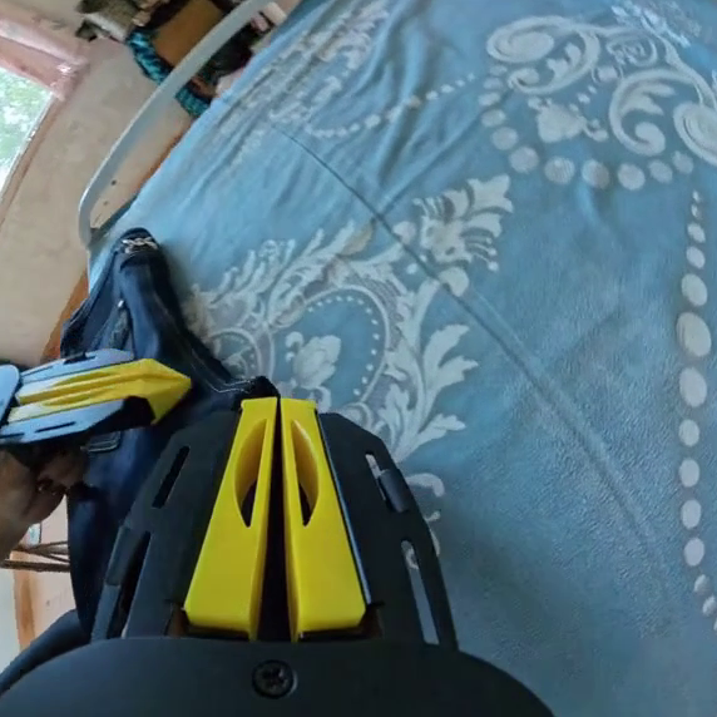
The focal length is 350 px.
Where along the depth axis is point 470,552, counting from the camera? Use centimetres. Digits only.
24.2
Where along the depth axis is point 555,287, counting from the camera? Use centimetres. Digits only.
28.2
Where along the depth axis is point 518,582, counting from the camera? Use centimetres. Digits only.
21.6
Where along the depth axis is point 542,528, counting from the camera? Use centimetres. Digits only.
22.4
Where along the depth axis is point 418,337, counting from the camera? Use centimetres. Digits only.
33.2
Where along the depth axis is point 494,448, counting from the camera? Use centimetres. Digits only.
26.4
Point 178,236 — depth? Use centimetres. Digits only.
70.2
